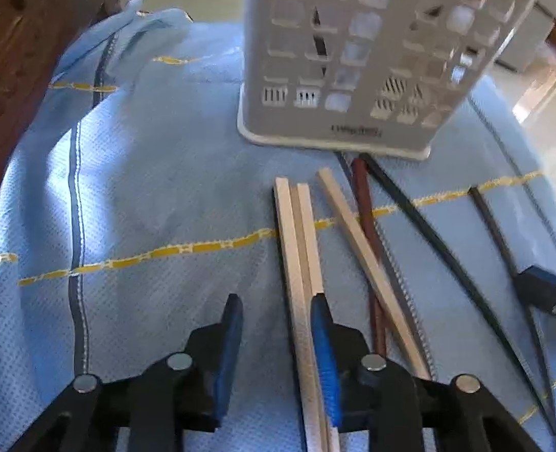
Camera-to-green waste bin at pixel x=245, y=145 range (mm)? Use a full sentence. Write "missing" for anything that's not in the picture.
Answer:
missing
